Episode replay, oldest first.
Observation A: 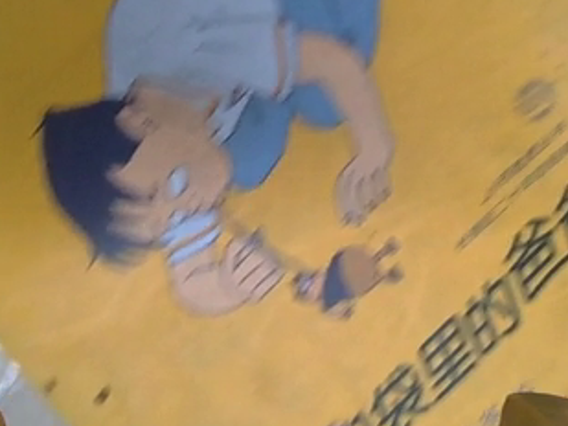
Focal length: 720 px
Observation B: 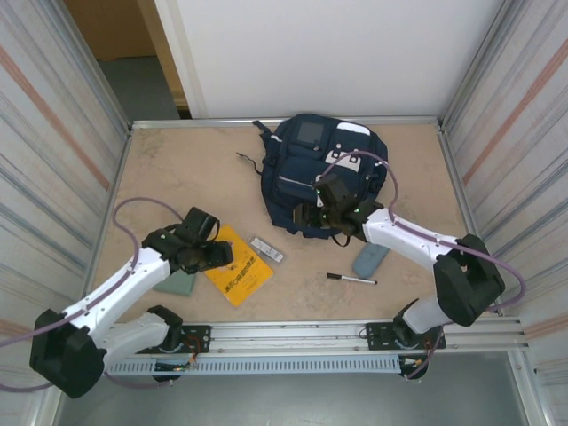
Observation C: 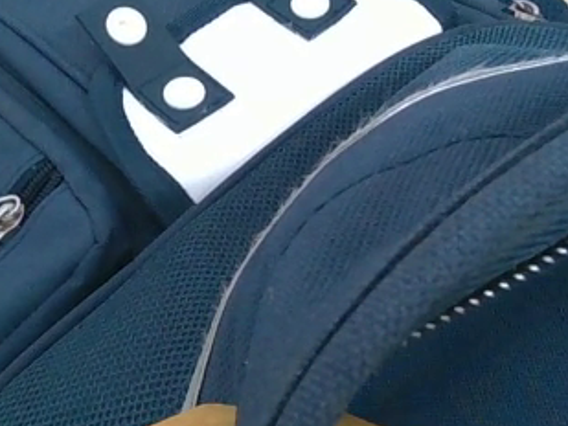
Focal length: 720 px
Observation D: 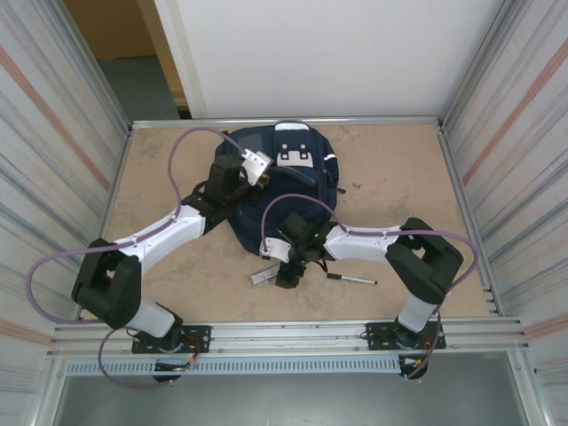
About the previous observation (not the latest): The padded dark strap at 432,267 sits 6.7cm from the camera.
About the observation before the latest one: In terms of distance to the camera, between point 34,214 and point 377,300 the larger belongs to point 34,214.
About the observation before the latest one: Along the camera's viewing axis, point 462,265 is 6.8cm out.
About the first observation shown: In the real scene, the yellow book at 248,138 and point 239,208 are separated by 1.5cm, point to point.
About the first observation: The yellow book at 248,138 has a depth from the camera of 15.0cm.
